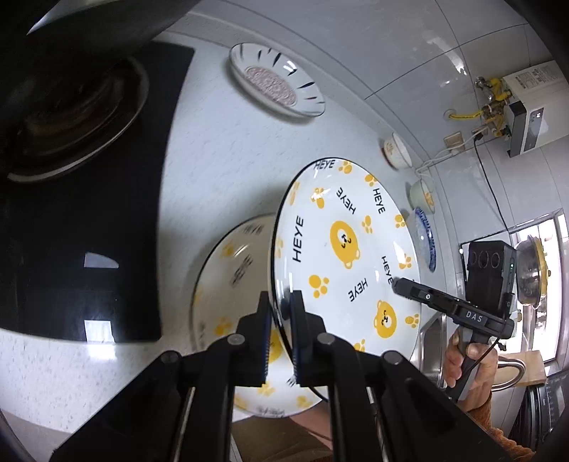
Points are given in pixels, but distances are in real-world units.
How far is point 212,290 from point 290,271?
5.9cm

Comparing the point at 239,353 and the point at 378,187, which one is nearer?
the point at 239,353

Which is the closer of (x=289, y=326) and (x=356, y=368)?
(x=356, y=368)

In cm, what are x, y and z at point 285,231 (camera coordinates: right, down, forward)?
(0.2, -0.4, 13.5)

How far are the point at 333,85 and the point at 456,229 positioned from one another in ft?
2.54

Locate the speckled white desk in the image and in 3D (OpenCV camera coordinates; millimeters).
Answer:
[213, 149], at (-72, -95, 211)

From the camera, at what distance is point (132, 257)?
0.452 feet

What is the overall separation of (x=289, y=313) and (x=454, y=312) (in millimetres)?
184

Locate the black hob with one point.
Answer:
(82, 220)

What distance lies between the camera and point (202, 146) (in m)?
0.20

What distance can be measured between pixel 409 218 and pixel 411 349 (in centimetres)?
37.2

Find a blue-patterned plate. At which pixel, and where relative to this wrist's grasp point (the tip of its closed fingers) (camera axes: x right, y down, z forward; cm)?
[427,238], offset (40.5, -3.6, 38.1)

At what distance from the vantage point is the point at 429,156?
0.72 meters

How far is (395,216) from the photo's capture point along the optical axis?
0.701ft

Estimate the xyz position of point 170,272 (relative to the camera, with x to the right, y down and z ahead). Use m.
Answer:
(-0.090, 0.027, 0.159)

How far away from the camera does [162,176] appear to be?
16.8 cm

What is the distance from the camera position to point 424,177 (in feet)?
2.71

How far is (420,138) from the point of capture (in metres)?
0.61

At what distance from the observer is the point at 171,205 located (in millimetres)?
170

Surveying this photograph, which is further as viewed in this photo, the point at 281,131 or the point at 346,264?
the point at 281,131
